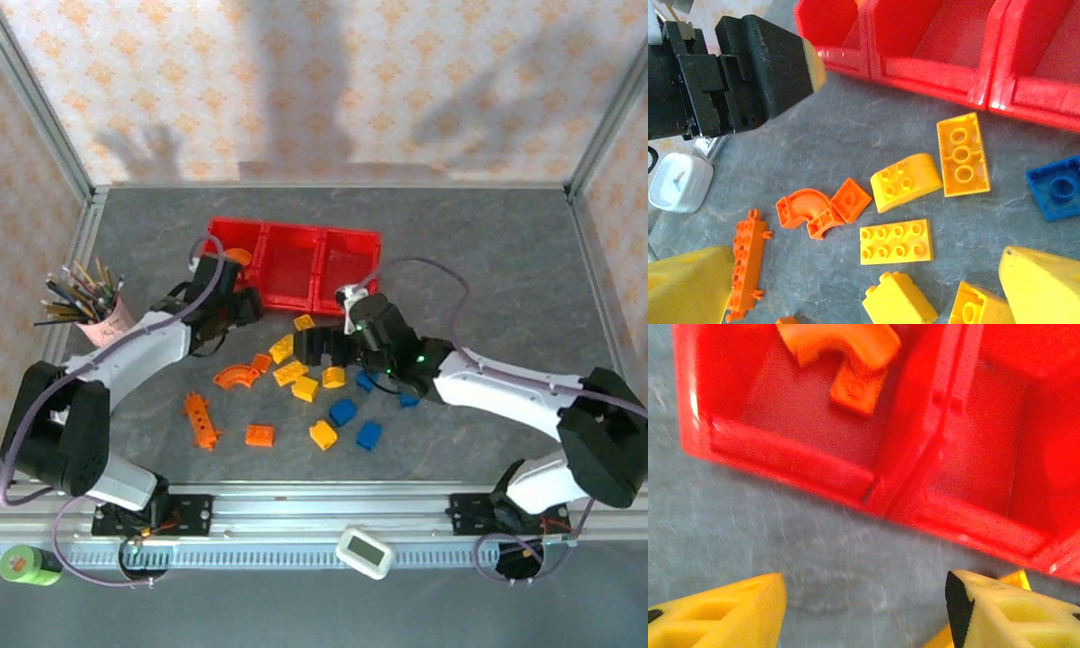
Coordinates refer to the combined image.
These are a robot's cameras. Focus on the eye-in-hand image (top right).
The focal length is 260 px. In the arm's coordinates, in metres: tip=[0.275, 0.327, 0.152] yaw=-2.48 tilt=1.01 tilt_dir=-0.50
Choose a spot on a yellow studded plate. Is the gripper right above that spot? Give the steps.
Yellow studded plate: at (896, 242)
Where the gripper would land: (963, 270)
Gap right in the picture ~ -0.049 m
Gap up in the picture ~ 0.023 m
Picture right, in the arm's axes = (cos(yaw), sin(yaw)) = (cos(-2.48), sin(-2.48)) = (-0.789, -0.614)
Picture up, in the arm's axes = (-sin(yaw), cos(yaw)) = (0.614, -0.789)
Move = gap right * picture right + gap up * picture up = -0.049 * (-0.789, -0.614) + 0.023 * (0.614, -0.789) = (0.053, 0.012) m
Goal = tip + move = (0.275, 0.327) + (0.053, 0.012) = (0.328, 0.339) m
Length of the move = sqrt(0.053**2 + 0.012**2) = 0.054 m
Lined up (within 0.02 m)? 0.054 >= 0.02, so no
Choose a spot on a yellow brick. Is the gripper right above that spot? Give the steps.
Yellow brick: at (897, 299)
Where the gripper would land: (963, 270)
Gap right in the picture ~ -0.040 m
Gap up in the picture ~ -0.019 m
Picture right, in the arm's axes = (cos(yaw), sin(yaw)) = (cos(-2.48), sin(-2.48)) = (-0.789, -0.614)
Picture up, in the arm's axes = (-sin(yaw), cos(yaw)) = (0.614, -0.789)
Move = gap right * picture right + gap up * picture up = -0.040 * (-0.789, -0.614) + (-0.019) * (0.614, -0.789) = (0.020, 0.040) m
Goal = tip + move = (0.275, 0.327) + (0.020, 0.040) = (0.295, 0.367) m
Length of the move = sqrt(0.020**2 + 0.040**2) = 0.045 m
Lined up (within 0.02 m)? 0.045 >= 0.02, so no
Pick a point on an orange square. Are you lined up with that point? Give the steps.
Orange square: at (851, 199)
Where the gripper would land: (963, 270)
Gap right in the picture ~ -0.096 m
Gap up in the picture ~ 0.067 m
Picture right, in the arm's axes = (cos(yaw), sin(yaw)) = (cos(-2.48), sin(-2.48)) = (-0.789, -0.614)
Picture up, in the arm's axes = (-sin(yaw), cos(yaw)) = (0.614, -0.789)
Move = gap right * picture right + gap up * picture up = -0.096 * (-0.789, -0.614) + 0.067 * (0.614, -0.789) = (0.117, 0.006) m
Goal = tip + move = (0.275, 0.327) + (0.117, 0.006) = (0.392, 0.333) m
Length of the move = sqrt(0.117**2 + 0.006**2) = 0.117 m
Lined up (within 0.02 m)? 0.117 >= 0.02, so no
